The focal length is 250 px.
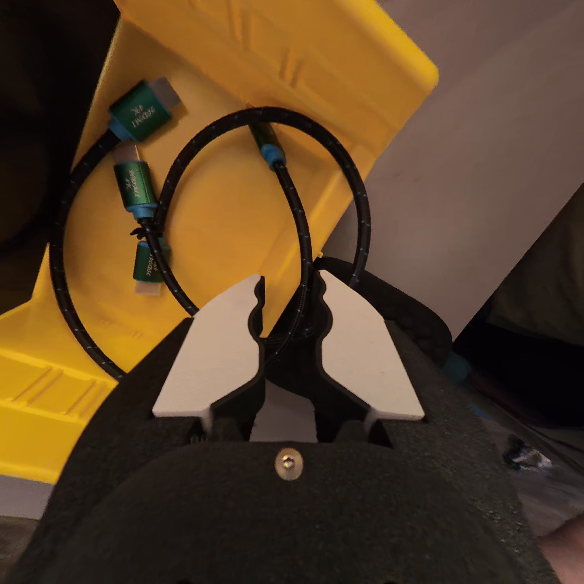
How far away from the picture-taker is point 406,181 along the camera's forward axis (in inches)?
7.29

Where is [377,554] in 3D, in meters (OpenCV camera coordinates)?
(0.014, 0.042, 0.039)

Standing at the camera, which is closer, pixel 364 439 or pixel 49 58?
pixel 364 439

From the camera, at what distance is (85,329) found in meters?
0.18

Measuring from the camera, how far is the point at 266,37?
9.3 cm

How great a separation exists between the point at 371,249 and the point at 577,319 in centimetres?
30.8

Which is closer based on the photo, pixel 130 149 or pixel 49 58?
pixel 49 58

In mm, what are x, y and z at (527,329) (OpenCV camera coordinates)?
(390, 63, 406)

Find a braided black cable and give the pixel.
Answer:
(297, 221)

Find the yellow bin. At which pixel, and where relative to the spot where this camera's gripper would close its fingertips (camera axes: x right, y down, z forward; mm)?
(252, 47), offset (-15, -93, -42)

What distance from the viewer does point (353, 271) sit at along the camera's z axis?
131 millimetres

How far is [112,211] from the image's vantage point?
0.535ft

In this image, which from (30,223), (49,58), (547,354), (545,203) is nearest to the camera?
(49,58)

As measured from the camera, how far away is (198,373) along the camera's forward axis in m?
0.07

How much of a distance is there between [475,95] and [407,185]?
0.231 ft

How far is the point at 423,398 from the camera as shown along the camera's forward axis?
67mm

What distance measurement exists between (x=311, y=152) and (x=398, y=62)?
0.09 metres

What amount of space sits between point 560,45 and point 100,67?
0.29m

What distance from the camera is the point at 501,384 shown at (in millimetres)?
453
